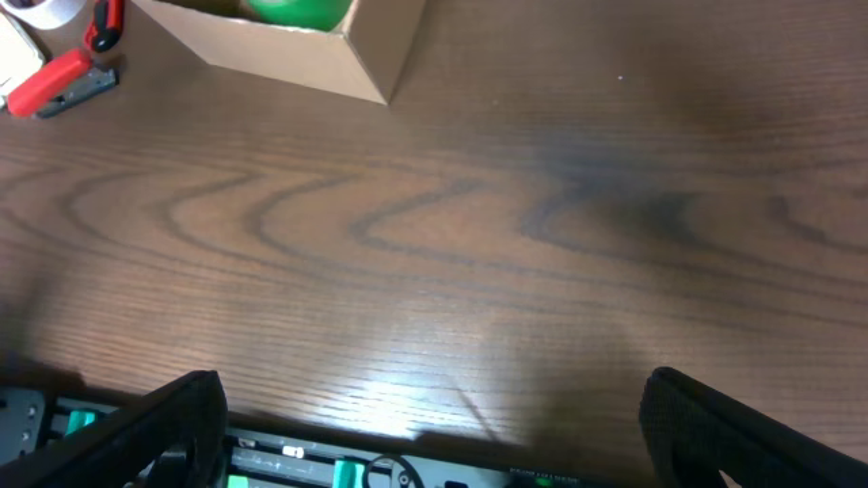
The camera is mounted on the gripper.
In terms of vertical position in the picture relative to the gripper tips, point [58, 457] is further down.
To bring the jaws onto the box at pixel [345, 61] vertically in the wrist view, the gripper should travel 0.059 m up.
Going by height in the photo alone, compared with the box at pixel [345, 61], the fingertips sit lower.
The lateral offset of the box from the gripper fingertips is 0.062 m left.
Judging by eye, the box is 0.311 m from the camera.
